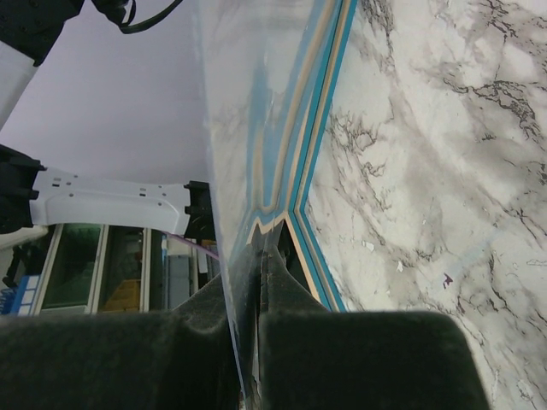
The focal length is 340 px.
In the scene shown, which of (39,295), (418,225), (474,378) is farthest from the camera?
(39,295)

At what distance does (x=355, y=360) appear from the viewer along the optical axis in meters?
0.032

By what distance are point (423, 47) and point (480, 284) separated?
0.146 meters

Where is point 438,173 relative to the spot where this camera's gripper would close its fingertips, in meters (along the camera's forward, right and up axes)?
(0.053, 0.104, 0.040)

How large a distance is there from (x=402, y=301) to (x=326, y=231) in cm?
13.9

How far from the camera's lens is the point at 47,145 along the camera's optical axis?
0.691 meters

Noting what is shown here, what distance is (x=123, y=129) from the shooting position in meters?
0.711

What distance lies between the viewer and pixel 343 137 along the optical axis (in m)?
0.320

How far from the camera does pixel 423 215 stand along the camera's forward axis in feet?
0.712

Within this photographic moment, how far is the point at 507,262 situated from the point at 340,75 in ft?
0.743

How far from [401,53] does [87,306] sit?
2.546 meters

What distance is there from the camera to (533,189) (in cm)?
14.7

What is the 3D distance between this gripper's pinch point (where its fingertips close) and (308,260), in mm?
253

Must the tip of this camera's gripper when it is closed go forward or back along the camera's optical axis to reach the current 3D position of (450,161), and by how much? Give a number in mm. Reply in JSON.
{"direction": "forward", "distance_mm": 43}

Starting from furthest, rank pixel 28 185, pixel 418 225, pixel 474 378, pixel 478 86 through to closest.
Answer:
pixel 28 185
pixel 418 225
pixel 478 86
pixel 474 378

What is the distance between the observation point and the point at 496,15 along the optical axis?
16.0 cm

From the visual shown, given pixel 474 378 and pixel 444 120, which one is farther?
pixel 444 120

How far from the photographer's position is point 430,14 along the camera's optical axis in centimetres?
20.1

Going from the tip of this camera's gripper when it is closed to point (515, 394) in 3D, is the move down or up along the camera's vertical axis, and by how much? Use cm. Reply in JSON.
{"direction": "down", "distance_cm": 7.1}

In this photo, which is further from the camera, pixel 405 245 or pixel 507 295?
pixel 405 245

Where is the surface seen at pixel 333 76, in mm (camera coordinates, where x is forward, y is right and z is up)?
(324, 56, 127)

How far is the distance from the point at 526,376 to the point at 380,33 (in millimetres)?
236

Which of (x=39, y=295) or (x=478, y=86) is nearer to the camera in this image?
(x=478, y=86)

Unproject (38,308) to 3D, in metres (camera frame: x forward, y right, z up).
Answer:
(2.169, -1.556, -0.665)

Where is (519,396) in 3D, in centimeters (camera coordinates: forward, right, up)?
(15.8, 11.6, -9.0)

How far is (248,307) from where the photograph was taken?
0.085m

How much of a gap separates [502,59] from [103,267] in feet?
8.861
